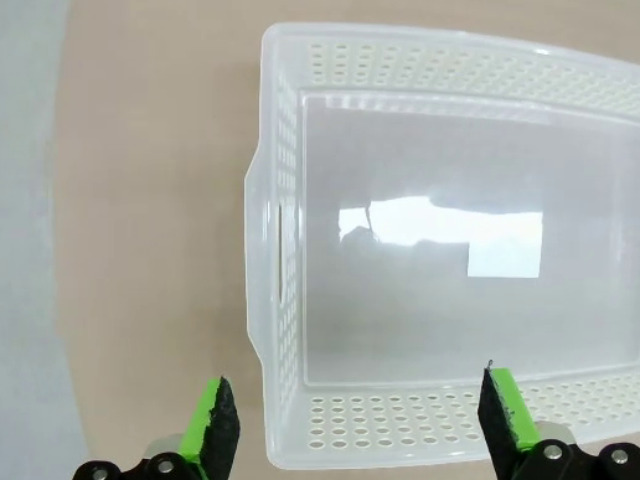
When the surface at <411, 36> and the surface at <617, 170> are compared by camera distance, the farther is the surface at <617, 170>.
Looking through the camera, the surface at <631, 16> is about 25.5 cm away.
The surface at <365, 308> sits 27.4 cm from the camera.
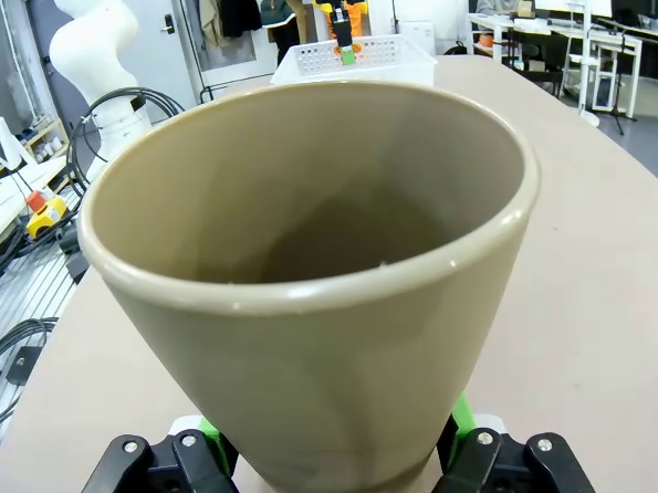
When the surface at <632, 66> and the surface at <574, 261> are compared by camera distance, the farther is the surface at <632, 66>.
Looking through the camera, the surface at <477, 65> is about 71.4 cm away.
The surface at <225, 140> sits 10.3 cm from the camera.
